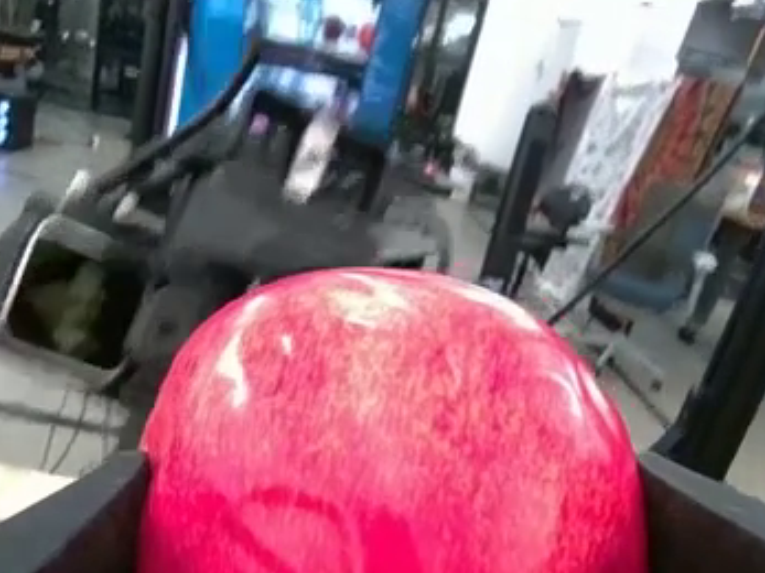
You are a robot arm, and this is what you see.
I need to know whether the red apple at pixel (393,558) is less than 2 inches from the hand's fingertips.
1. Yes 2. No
1
